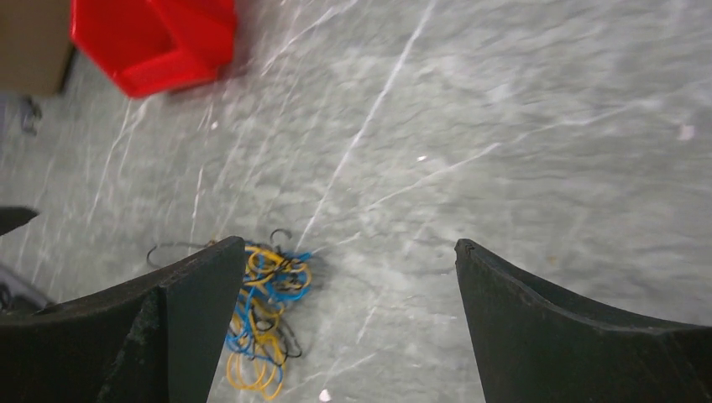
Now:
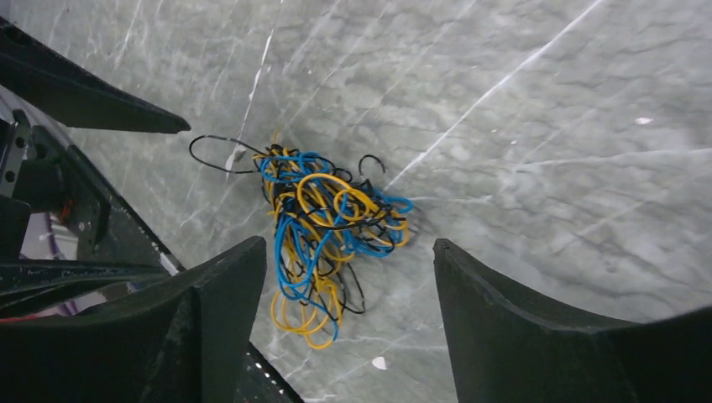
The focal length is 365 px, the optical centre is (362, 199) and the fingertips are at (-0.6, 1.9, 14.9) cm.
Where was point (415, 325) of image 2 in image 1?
[340, 349]
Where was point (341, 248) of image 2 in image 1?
[269, 302]
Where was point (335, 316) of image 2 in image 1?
[279, 362]
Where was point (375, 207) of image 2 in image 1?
[281, 259]
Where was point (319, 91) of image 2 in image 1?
[239, 196]
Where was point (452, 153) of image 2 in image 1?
[330, 211]
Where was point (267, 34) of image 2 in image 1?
[199, 168]
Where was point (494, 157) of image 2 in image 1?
[353, 206]
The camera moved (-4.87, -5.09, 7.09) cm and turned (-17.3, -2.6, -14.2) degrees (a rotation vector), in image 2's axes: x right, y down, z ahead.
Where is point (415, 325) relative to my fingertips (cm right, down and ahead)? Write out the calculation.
Same point in image 1: (340, 349)
Lens distortion: small
With the camera's turn undone = (340, 349) rotated by (17.3, 2.6, 14.2) degrees = (337, 225)
Shift in y = 225 − 325 = -100 px
Pixels from centre = 225 − 199 = 26 px
Depth = (focal length × move down − pixels from centre × move ahead) ÷ shift = (365 × (-5.09) − 26 × 7.09) ÷ (-100) = (-1857.85 − 184.34) ÷ (-100) = -2042.19 ÷ (-100) = 20.4 cm
Right of the camera = (x − centre x) × depth ÷ focal length = (415 − 362) × 20.4 ÷ 365 = 3.0 cm
Down from the camera = (y − centre y) × depth ÷ focal length = (325 − 199) × 20.4 ÷ 365 = 7.0 cm
Offset = (right, down, depth) − fingertips = (3.0, 7.0, 20.4) − (-0.6, 1.9, 14.9) = (3.6, 5.1, 5.5) cm
Between the fingers? no
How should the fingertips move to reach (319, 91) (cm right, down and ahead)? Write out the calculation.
Same point in image 1: (239, 196)
Lens distortion: small
With the camera's turn undone = (239, 196) rotated by (17.3, 2.6, 14.2) degrees = (269, 54)
Shift in x = 269 − 319 = -50 px
Pixels from centre = 269 − 362 = -93 px
Depth = (focal length × move right − pixels from centre × move ahead) ÷ shift = (365 × (-4.87) − (-93) × 7.09) ÷ (-50) = (-1777.55 − (-659.37)) ÷ (-50) = -1118.18 ÷ (-50) = 22.4 cm
Right of the camera = (x − centre x) × depth ÷ focal length = (319 − 362) × 22.4 ÷ 365 = -2.6 cm
Down from the camera = (y − centre y) × depth ÷ focal length = (91 − 199) × 22.4 ÷ 365 = -6.6 cm
Offset = (right, down, depth) − fingertips = (-2.6, -6.6, 22.4) − (-0.6, 1.9, 14.9) = (-2.0, -8.5, 7.5) cm
Between the fingers? no
